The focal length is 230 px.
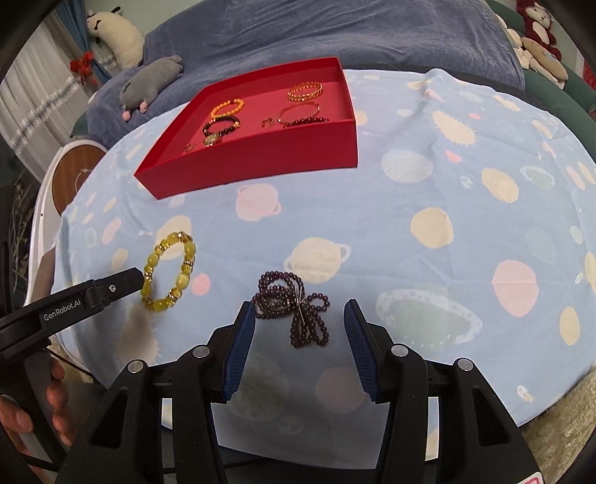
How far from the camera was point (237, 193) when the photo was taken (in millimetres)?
209

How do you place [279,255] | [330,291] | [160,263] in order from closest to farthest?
[330,291] < [279,255] < [160,263]

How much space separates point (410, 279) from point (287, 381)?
99 mm

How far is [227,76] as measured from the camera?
703 mm

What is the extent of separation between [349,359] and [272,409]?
5.6cm

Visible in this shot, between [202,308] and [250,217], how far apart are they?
8.4 centimetres

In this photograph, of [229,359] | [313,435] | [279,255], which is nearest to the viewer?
[229,359]

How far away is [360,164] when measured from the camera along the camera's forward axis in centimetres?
19.4

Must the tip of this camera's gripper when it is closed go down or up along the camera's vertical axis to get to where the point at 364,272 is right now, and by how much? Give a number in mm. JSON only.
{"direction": "up", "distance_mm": 22}

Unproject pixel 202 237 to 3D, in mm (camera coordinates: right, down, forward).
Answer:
(-87, -12, 194)

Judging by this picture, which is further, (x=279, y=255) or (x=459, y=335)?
(x=279, y=255)

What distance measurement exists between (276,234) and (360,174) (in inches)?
3.50

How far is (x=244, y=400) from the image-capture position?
11.9 centimetres

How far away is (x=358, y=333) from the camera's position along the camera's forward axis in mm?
94

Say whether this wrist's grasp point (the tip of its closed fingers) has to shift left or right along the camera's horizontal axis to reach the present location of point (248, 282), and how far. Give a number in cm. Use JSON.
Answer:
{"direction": "left", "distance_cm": 3.8}

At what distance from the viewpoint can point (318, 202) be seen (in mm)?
182

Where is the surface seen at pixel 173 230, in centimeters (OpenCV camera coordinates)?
(-12.7, -2.1, 20.8)

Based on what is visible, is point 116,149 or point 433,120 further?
point 116,149

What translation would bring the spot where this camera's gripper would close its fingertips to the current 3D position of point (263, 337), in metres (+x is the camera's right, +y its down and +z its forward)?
(-0.024, 0.018, 0.009)

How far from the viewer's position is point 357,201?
0.175 meters

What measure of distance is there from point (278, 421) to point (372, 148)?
9.32 inches

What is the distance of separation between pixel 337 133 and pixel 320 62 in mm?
236

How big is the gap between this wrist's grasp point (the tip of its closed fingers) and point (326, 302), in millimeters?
20

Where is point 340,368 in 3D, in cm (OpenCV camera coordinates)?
(2.3, 6.8, 11.9)

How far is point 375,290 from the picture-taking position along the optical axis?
0.139 meters

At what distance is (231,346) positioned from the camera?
0.083 metres

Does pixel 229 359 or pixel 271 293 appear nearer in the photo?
pixel 229 359
